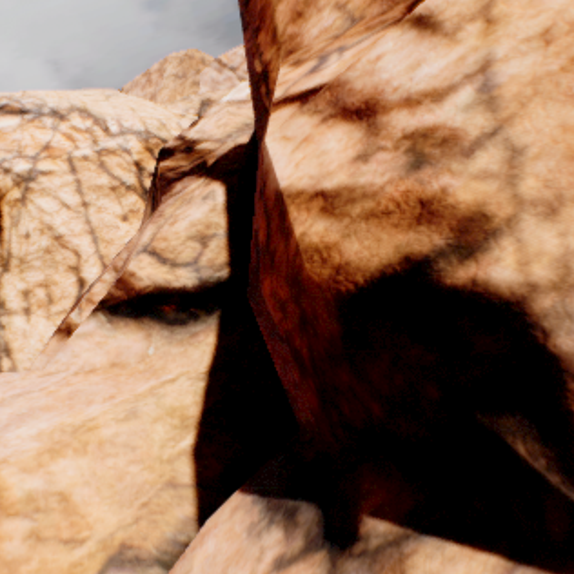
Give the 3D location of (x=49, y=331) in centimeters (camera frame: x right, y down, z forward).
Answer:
(-678, 124, 1590)

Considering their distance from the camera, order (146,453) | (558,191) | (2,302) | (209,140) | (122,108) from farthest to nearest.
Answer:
(122,108) → (2,302) → (209,140) → (146,453) → (558,191)

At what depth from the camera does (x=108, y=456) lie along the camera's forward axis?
5.07 meters

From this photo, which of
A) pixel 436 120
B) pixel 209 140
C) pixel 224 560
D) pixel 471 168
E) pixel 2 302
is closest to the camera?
pixel 471 168

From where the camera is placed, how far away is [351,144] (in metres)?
3.12

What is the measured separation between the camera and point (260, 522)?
3.34 metres

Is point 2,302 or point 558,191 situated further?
point 2,302

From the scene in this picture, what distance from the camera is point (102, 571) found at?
14.5 ft

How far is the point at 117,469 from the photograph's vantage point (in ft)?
16.5

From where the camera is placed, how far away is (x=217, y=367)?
598 centimetres

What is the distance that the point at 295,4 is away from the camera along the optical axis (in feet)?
18.7

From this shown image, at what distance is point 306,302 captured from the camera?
9.94 feet

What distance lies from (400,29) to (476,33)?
550 millimetres

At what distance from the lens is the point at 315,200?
10.1ft

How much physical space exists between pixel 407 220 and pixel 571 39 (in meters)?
0.99

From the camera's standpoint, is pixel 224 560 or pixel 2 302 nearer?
pixel 224 560

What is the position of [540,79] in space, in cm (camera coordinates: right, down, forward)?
(104, -88, 253)

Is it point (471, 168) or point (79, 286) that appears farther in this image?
point (79, 286)

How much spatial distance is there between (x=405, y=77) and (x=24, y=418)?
185 inches

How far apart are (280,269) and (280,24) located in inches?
142

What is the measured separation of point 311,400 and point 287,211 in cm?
112

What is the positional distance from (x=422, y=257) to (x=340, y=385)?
35.0 inches

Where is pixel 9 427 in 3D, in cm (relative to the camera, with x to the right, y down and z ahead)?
(-269, 135, 542)
